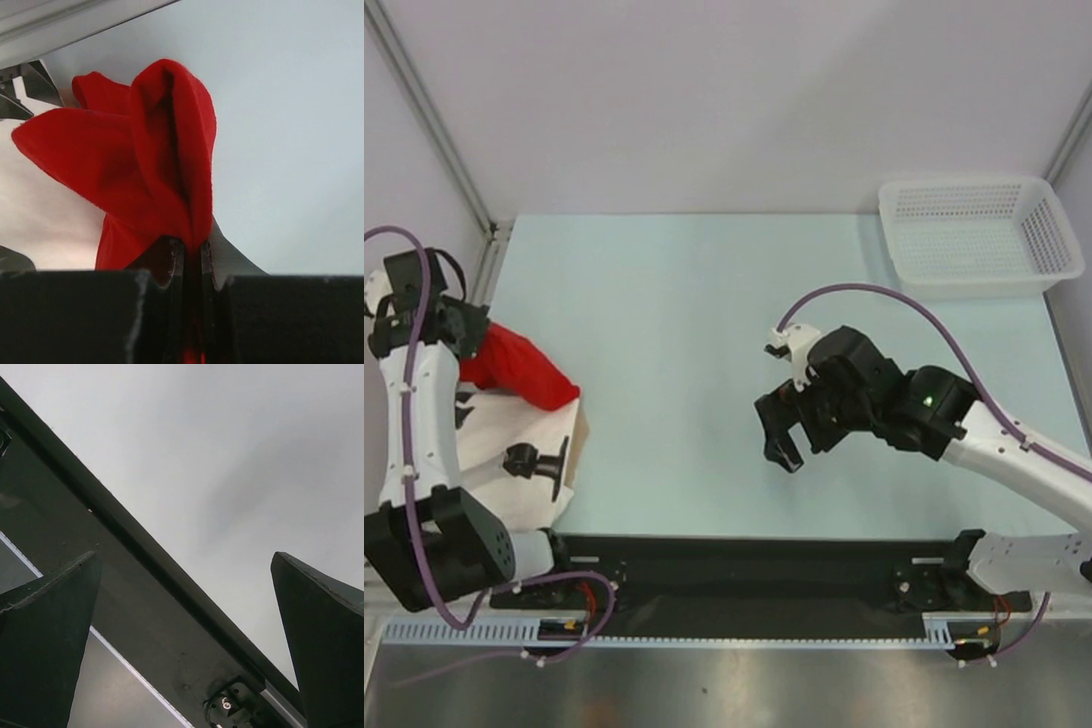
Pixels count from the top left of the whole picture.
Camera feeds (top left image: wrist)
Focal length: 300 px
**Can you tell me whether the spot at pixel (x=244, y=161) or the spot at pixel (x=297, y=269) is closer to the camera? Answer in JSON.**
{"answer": "spot at pixel (x=244, y=161)"}

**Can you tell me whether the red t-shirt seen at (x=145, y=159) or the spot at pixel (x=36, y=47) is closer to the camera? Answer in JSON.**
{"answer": "red t-shirt seen at (x=145, y=159)"}

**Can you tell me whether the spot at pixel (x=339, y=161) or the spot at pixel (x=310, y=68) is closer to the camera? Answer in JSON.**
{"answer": "spot at pixel (x=310, y=68)"}

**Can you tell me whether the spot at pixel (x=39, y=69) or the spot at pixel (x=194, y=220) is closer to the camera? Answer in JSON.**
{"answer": "spot at pixel (x=194, y=220)"}

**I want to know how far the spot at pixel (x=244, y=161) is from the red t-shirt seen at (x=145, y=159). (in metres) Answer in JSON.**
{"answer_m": 0.310}

